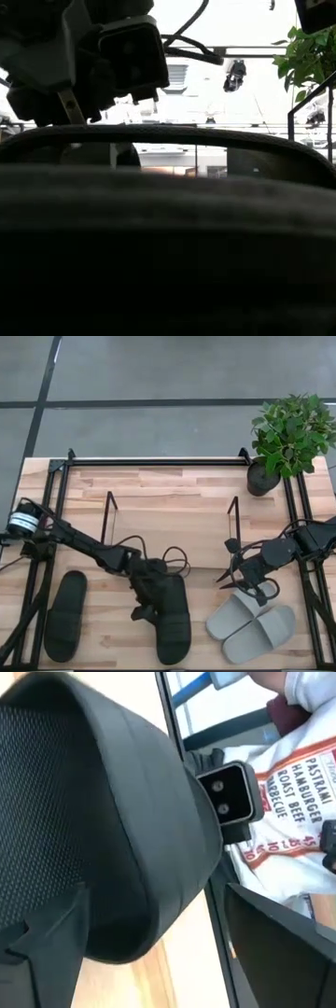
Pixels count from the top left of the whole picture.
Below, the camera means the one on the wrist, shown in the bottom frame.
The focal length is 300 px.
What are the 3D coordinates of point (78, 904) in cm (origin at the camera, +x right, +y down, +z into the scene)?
(-2.6, 1.8, 8.4)

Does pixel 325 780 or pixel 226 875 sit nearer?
pixel 226 875

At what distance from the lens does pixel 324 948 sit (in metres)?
0.065

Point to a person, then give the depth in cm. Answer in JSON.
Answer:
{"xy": [323, 756], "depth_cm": 57.6}

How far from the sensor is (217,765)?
0.691m

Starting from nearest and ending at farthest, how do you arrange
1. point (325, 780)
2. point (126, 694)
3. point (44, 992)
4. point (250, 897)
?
1. point (44, 992)
2. point (250, 897)
3. point (126, 694)
4. point (325, 780)

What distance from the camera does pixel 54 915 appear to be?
0.241 feet

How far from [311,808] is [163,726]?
0.422m

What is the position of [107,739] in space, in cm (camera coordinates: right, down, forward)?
(-2.0, -3.3, 9.7)

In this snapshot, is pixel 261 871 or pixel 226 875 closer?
pixel 226 875

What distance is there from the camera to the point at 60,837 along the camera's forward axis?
0.390 feet

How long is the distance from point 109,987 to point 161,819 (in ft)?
0.347

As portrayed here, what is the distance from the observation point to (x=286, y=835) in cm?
59.8

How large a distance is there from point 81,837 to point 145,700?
160mm

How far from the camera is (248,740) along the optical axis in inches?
31.44

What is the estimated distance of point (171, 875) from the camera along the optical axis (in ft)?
0.383

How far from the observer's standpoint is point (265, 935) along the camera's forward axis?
82 millimetres

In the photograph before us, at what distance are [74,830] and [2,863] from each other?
32 millimetres
